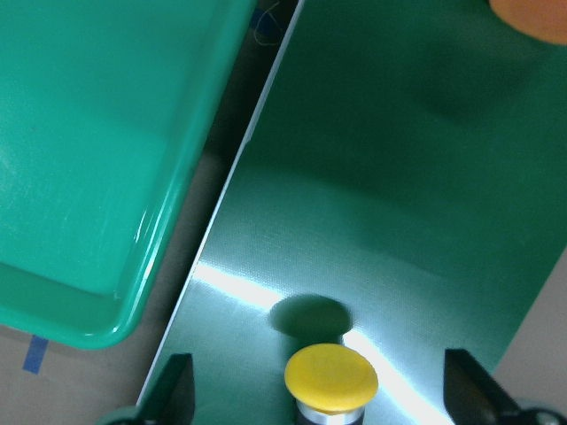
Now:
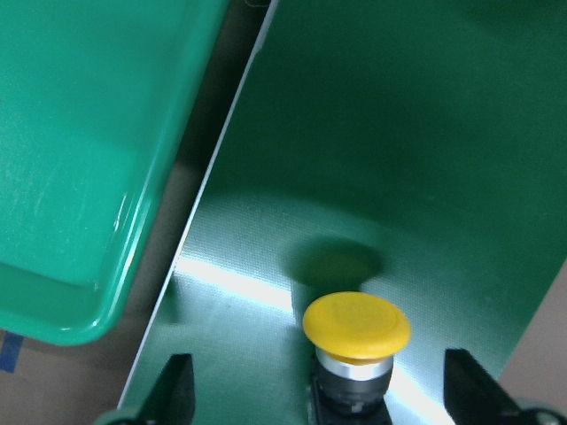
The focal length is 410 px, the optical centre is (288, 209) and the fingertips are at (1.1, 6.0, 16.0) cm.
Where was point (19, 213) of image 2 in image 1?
[47, 228]
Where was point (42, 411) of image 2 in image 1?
[63, 410]
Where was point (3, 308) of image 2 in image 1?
[31, 314]
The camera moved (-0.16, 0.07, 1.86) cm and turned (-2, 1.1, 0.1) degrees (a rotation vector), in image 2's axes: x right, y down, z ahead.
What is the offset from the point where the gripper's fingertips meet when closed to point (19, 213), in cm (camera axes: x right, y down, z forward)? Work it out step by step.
Match in image 1: (47, 228)
Lens distortion: small
Without the rotation = (47, 228) rotated by (2, -1.1, -0.1) degrees = (37, 214)
Disparity in x = 37 − 19 = 18 px
Pixels from centre = 37 − 288 = -251 px
Depth = (focal length × move right − pixels from centre × move ahead) / disparity = (410 × (-0.16) − (-251) × 1.86) / 18 = (-65.6 − (-466.86)) / 18 = 401.26 / 18 = 22.3 cm
Right of the camera = (x − centre x) × depth / focal length = (19 − 288) × 22.3 / 410 = -14.6 cm
Down from the camera = (y − centre y) × depth / focal length = (213 − 209) × 22.3 / 410 = 0.2 cm
Offset = (right, down, depth) − fingertips = (-14.6, 0.2, 22.3) − (1.1, 6.0, 16.0) = (-15.7, -5.8, 6.3) cm
Between the fingers? no
